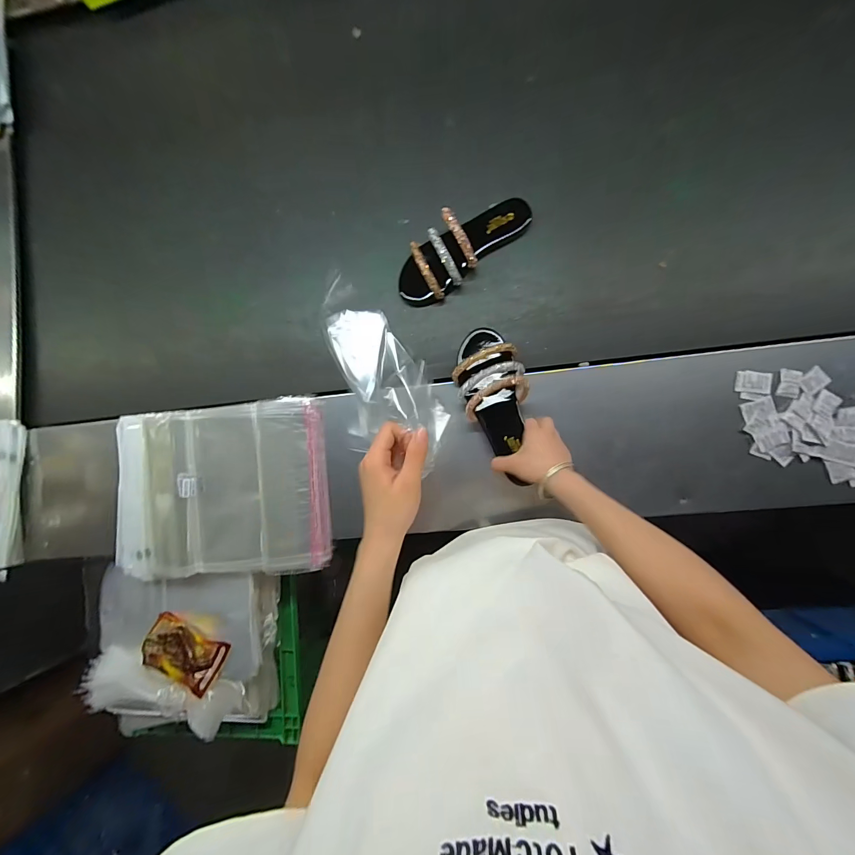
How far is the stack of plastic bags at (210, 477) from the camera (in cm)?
63.6
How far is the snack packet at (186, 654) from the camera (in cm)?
65.2
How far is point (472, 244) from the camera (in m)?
0.57
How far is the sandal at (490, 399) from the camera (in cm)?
55.4
